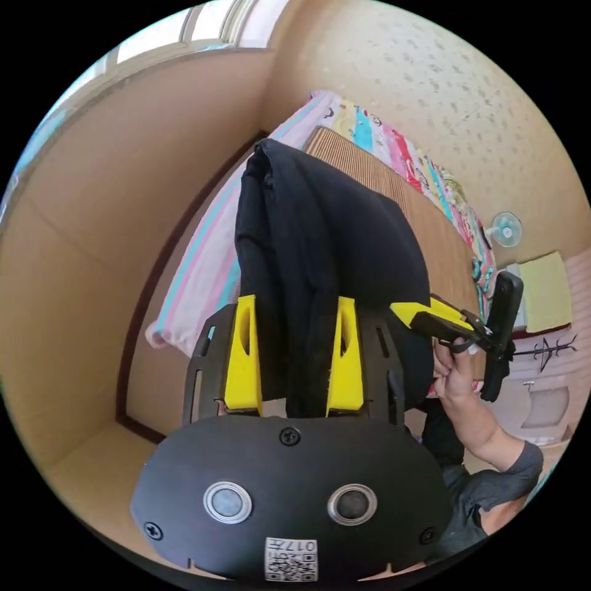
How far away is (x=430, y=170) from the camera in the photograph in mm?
912

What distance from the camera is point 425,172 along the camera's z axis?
85.7cm
